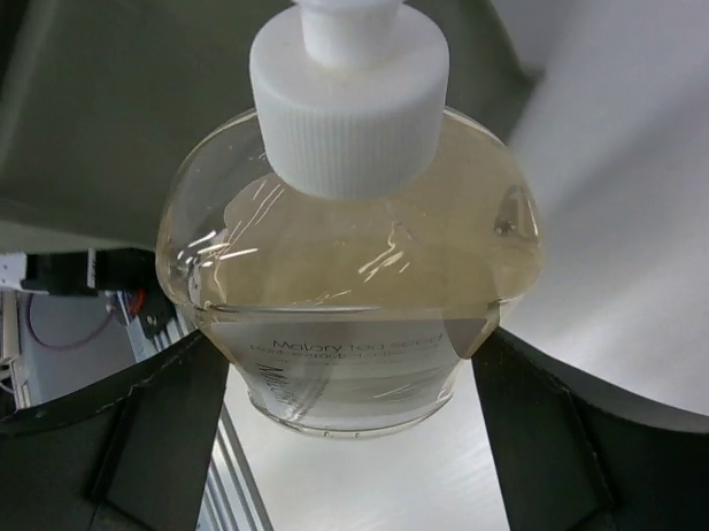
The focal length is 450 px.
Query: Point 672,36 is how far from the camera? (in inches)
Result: ~12.3 inches.
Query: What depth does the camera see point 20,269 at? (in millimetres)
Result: ~558 millimetres.
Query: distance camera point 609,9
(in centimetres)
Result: ~33.9 centimetres.
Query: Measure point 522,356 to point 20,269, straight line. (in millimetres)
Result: ~644 millimetres.
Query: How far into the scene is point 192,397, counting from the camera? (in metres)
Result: ~0.114 metres.
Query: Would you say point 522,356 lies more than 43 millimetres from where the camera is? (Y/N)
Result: Y.
